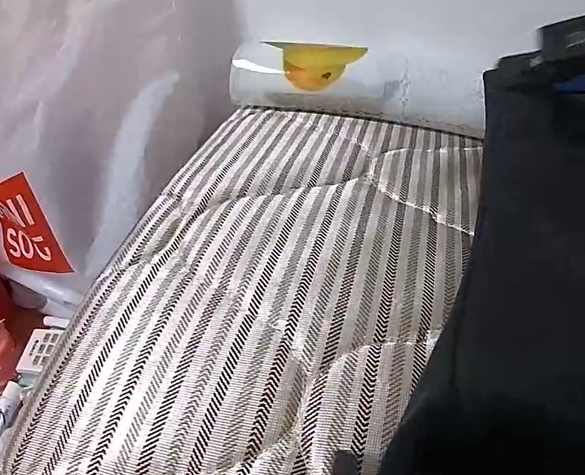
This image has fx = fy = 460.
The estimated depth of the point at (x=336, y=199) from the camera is 214 mm.
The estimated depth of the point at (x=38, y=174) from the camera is 265 mm.
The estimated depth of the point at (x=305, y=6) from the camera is 300 mm.
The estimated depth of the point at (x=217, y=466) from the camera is 115 mm.
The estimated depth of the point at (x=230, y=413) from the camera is 128 mm.
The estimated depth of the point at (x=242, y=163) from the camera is 242 mm.
